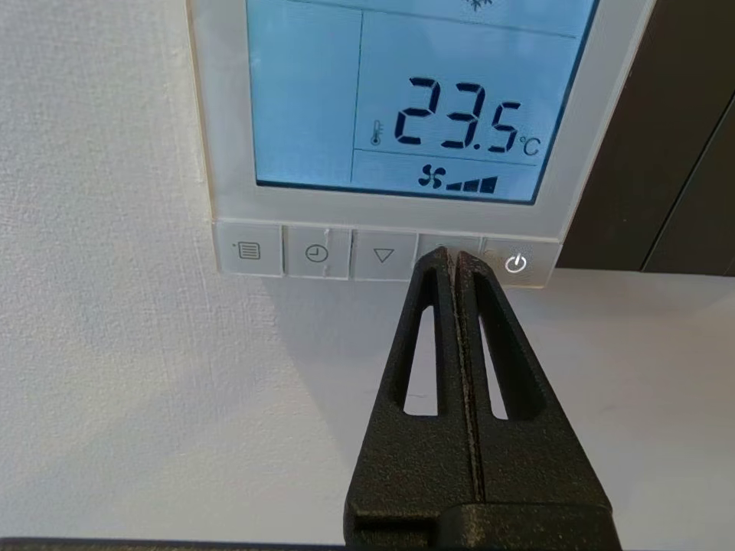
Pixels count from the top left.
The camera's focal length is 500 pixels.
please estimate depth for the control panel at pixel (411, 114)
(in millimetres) Approximately 100 millimetres.
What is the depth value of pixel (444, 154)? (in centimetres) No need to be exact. Maybe 11 centimetres.
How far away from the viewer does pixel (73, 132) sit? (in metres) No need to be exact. About 0.12 metres from the camera.
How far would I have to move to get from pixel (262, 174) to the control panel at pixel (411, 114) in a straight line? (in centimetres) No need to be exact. approx 3 centimetres
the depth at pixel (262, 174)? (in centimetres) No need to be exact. The depth is 11 centimetres.
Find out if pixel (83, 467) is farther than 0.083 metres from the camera yes
